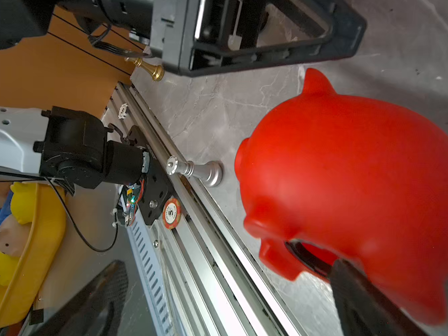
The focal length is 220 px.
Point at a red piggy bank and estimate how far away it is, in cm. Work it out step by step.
Location: (355, 179)
Edges: (332, 263), (384, 102)
Apparent size = sqrt((384 - 332)^2 + (263 - 102)^2) = 169 px
True size ≈ 8.0 cm
Distance from the camera = focal length * true size / apparent size = 220 * 8.0 / 169 = 10.4 cm
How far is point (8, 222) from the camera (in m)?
0.606
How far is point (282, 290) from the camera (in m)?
0.195
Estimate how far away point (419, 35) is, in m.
0.175
